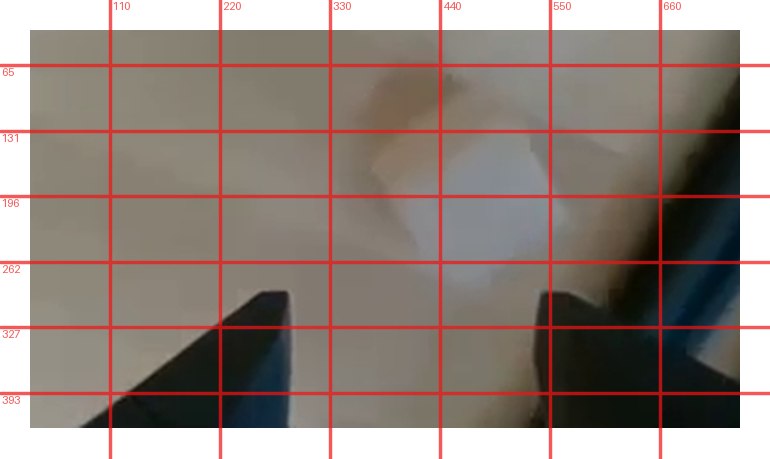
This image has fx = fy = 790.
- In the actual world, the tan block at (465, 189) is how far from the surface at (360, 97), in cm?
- 3.2 cm
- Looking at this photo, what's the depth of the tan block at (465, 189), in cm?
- 16.7 cm
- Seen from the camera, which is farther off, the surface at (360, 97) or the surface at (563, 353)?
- the surface at (360, 97)
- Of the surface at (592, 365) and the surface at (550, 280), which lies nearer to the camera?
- the surface at (592, 365)
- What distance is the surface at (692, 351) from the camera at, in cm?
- 19.5 cm
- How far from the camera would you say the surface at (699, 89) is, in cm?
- 18.7 cm
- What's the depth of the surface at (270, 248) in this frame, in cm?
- 18.6 cm
